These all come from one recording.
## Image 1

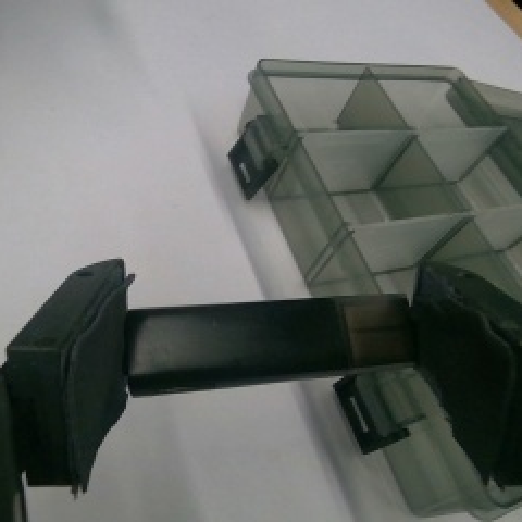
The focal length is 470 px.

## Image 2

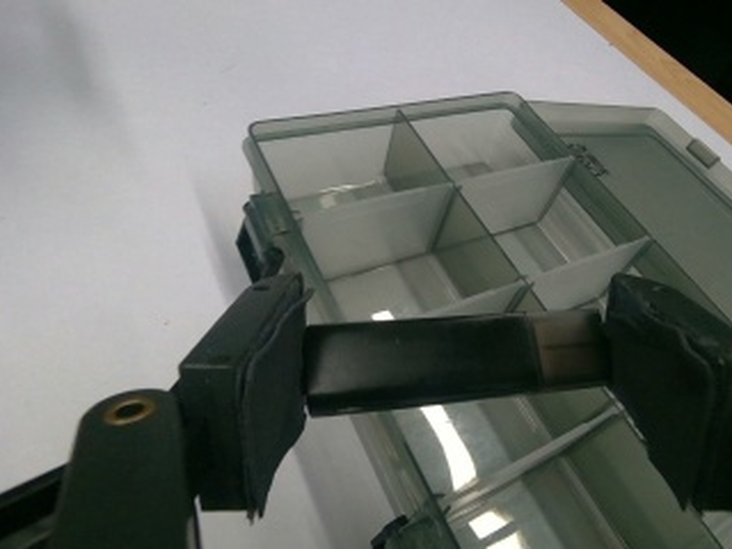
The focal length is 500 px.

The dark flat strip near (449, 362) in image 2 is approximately 0.6 in in width.
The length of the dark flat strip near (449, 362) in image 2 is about 2.0 in.
